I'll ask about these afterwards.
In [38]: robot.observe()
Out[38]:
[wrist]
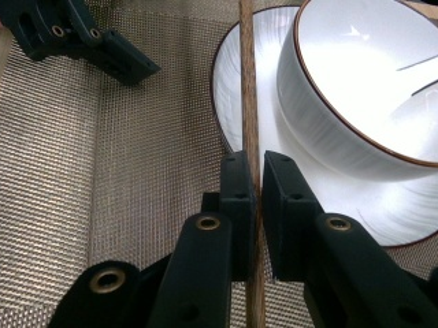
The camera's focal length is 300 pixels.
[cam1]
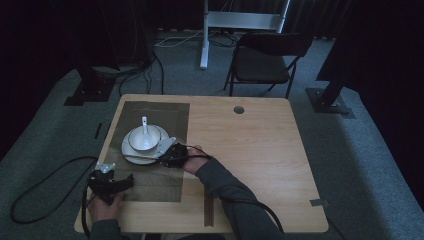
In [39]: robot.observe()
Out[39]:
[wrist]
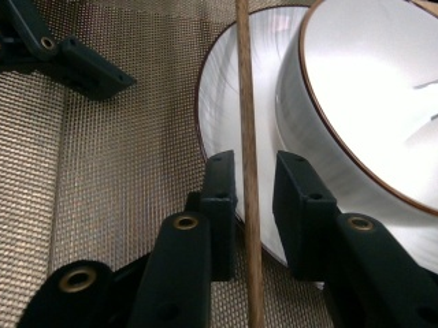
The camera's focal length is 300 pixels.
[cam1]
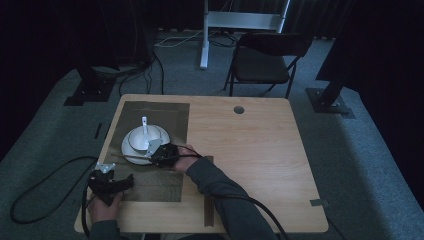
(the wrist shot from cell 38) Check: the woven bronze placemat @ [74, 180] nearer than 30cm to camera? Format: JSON {"result": true}
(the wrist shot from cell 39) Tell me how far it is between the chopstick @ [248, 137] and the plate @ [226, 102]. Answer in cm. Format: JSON {"result_cm": 5}
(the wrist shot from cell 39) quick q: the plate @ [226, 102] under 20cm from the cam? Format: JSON {"result": true}
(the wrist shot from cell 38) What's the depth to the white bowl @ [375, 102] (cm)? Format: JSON {"result_cm": 18}
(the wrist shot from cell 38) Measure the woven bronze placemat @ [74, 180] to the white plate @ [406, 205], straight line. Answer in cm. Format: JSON {"result_cm": 20}
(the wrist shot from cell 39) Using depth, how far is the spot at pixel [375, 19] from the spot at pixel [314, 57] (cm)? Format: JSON {"result_cm": 4}
